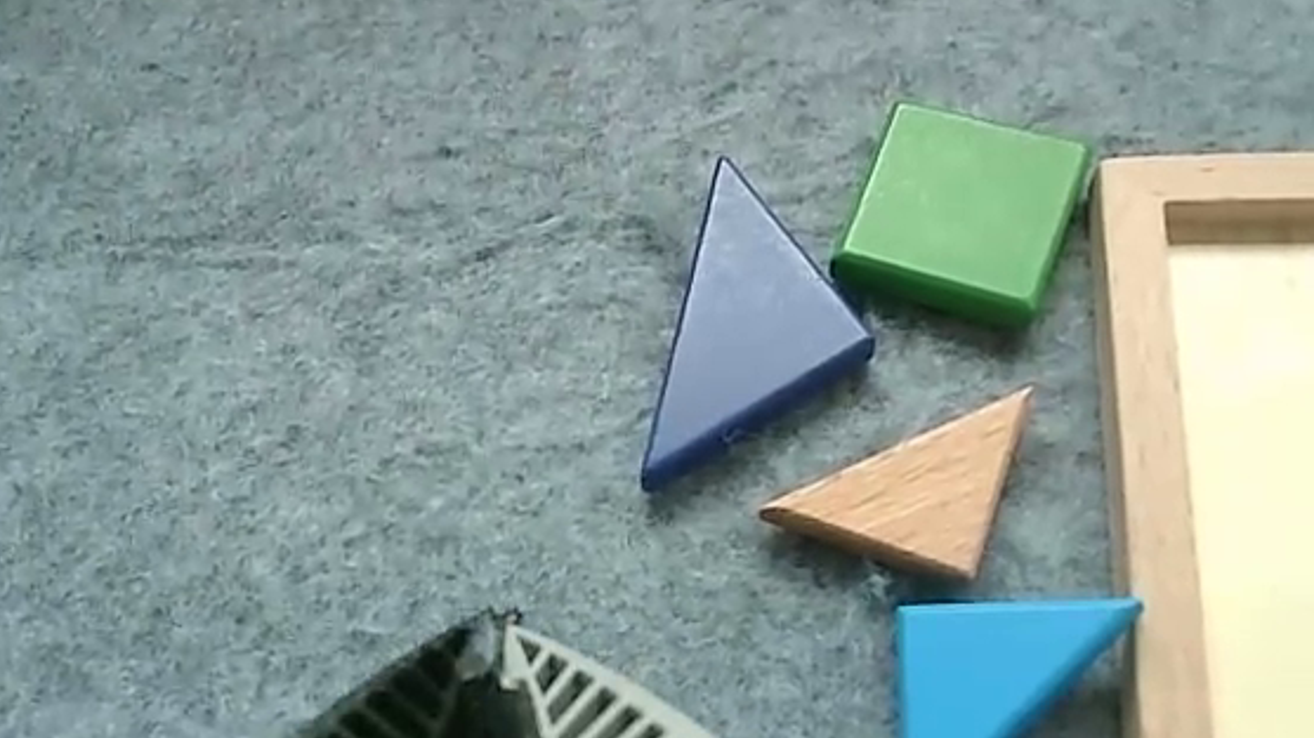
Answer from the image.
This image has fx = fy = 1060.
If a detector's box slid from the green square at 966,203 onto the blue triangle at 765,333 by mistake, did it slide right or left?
left

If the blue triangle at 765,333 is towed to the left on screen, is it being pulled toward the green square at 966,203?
no

